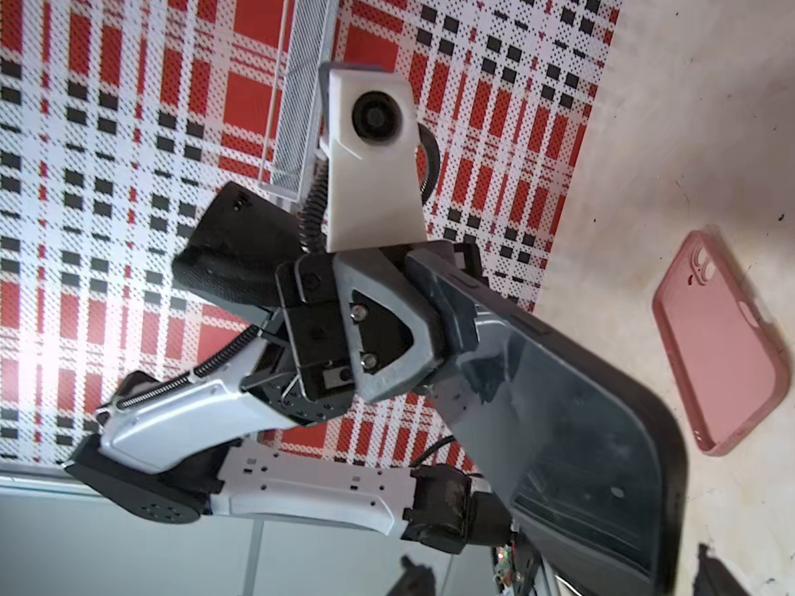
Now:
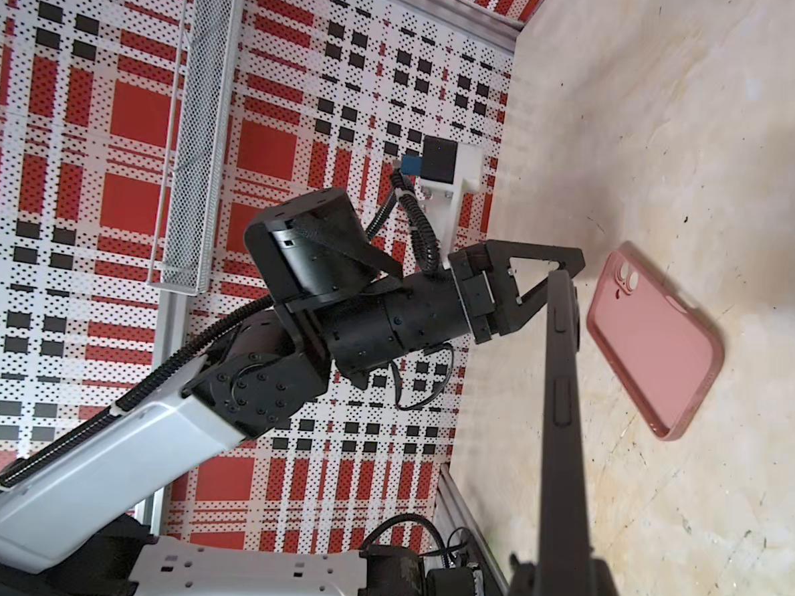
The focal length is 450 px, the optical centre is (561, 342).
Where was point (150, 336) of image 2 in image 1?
hidden
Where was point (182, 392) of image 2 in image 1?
moved
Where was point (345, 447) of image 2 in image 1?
hidden
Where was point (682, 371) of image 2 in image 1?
[740, 388]
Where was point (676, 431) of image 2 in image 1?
[721, 448]
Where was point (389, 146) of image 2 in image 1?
[487, 63]
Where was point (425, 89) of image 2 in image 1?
[531, 1]
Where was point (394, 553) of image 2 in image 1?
[443, 475]
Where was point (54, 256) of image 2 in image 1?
[187, 148]
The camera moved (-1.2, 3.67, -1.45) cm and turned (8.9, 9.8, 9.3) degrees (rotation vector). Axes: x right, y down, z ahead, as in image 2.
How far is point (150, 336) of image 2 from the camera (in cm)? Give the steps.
In image 1: hidden, so can't triangulate
Depth by eye ≈ 64.0 cm
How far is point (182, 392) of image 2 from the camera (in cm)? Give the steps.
In image 1: it moved, so can't triangulate
Depth by eye ≈ 31.3 cm
